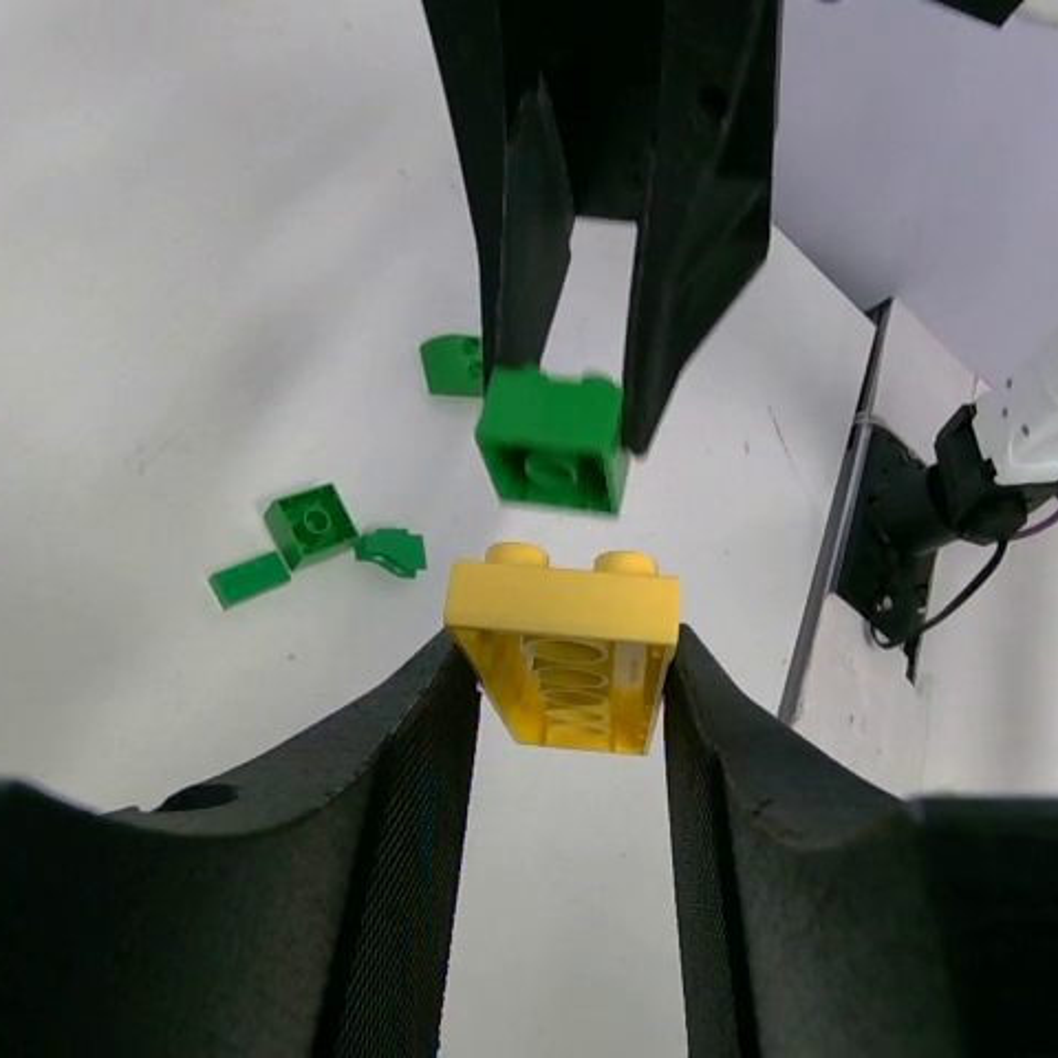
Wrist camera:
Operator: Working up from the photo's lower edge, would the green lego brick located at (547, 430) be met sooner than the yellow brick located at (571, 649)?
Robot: no
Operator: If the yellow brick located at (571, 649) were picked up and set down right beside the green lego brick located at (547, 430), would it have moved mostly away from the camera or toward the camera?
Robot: away from the camera
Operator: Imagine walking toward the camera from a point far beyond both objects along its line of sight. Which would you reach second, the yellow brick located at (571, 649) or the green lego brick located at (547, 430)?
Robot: the yellow brick
